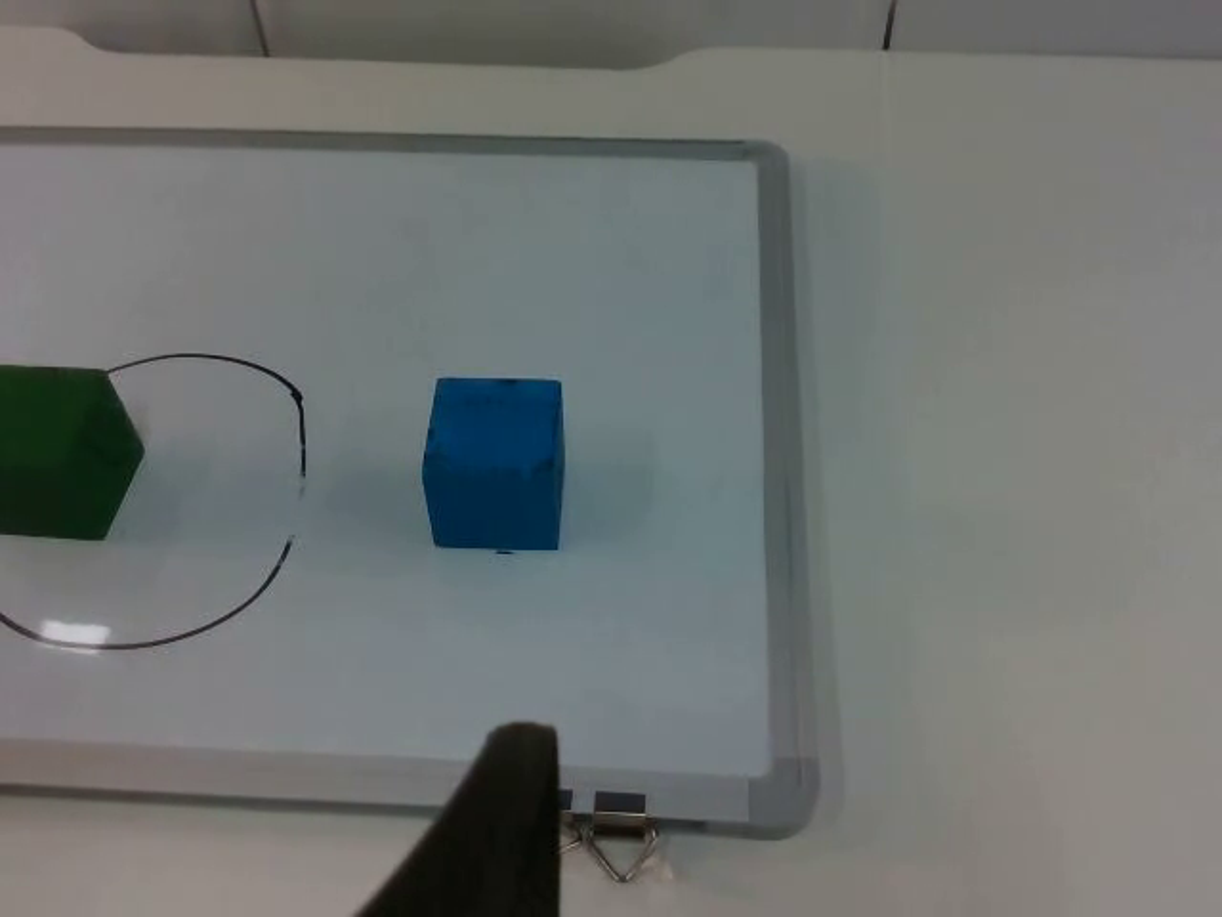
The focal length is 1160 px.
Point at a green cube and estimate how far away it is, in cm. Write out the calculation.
Location: (69, 440)
Edges: (71, 369), (71, 537)
Span in the image = 537 - 369 = 168 px
Actual span: about 6.8 cm
Depth = focal length * actual span / span in the image = 1160 * 6.8 / 168 = 47.0 cm
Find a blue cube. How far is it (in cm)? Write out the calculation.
Location: (493, 449)
Edges: (493, 379), (493, 549)
Span in the image = 549 - 379 = 170 px
Actual span: about 6.8 cm
Depth = focal length * actual span / span in the image = 1160 * 6.8 / 170 = 46.4 cm
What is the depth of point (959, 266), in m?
0.576
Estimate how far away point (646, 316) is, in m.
0.552
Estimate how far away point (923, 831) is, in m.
0.393
